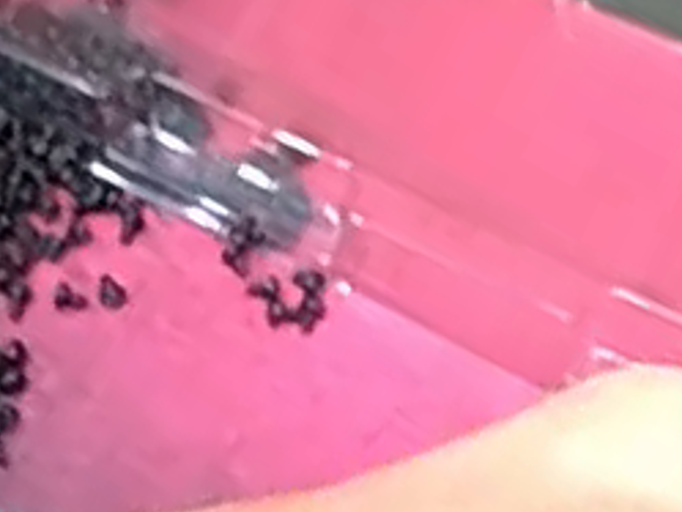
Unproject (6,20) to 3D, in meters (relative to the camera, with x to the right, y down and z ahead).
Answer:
(-0.071, -0.050, 0.363)

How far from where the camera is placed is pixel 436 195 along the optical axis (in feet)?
1.137

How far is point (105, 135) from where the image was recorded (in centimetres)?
34.6

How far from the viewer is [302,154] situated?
350mm

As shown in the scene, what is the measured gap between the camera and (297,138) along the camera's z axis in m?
0.353

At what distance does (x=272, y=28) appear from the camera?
14.40 inches

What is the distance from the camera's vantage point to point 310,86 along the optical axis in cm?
36.0

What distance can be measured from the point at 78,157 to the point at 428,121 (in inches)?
2.84

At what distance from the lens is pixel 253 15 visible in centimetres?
36.7

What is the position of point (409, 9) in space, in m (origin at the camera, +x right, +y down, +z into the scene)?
(0.015, -0.053, 0.370)

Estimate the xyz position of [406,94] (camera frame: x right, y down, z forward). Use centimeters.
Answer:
(1.4, -3.4, 36.0)

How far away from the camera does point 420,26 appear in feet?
1.208

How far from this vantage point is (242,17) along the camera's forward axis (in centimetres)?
36.7

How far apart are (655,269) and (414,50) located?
0.072 m
